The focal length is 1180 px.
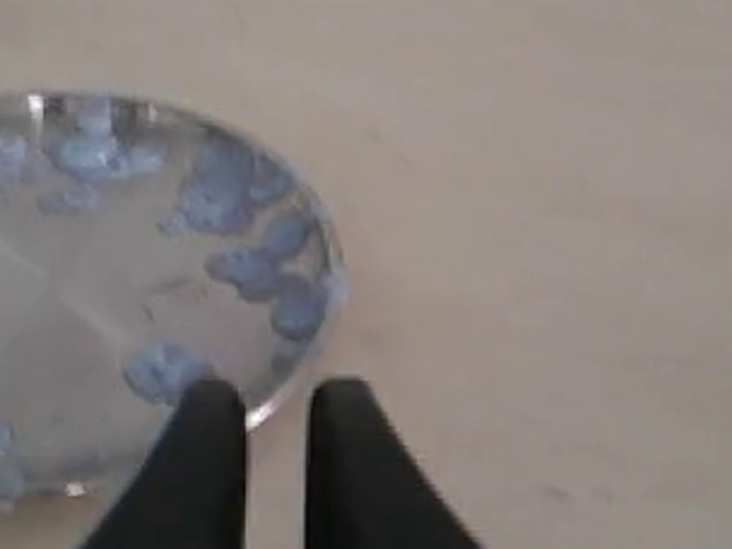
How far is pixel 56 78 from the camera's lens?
1.690 ft

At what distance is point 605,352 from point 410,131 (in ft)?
0.470

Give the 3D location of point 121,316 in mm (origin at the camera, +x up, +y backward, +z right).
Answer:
(-14, -401, -83)

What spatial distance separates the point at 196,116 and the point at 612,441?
0.662 ft

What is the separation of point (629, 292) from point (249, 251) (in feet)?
0.464

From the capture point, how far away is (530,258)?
0.456 meters

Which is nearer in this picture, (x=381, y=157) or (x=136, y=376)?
(x=136, y=376)

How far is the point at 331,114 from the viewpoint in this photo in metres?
0.518

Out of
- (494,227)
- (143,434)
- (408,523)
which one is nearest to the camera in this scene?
(408,523)

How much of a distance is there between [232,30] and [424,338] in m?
0.221

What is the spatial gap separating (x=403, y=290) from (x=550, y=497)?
98mm

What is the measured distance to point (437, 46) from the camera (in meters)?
0.573

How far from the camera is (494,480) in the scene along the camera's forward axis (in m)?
0.372

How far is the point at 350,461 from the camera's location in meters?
0.101

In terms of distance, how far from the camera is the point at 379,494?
0.313 ft

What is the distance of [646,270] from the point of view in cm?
45.9

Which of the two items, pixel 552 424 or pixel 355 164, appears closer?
pixel 552 424

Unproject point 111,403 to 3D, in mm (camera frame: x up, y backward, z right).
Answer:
(-40, -369, -79)

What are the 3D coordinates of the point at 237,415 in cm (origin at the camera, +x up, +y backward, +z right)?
(-1.3, -10.8, -1.2)

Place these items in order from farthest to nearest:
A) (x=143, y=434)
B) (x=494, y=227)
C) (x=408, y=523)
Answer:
(x=494, y=227)
(x=143, y=434)
(x=408, y=523)

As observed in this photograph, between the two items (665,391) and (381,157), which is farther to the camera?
(381,157)

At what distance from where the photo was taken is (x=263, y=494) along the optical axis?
357mm

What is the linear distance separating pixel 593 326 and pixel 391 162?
115 mm
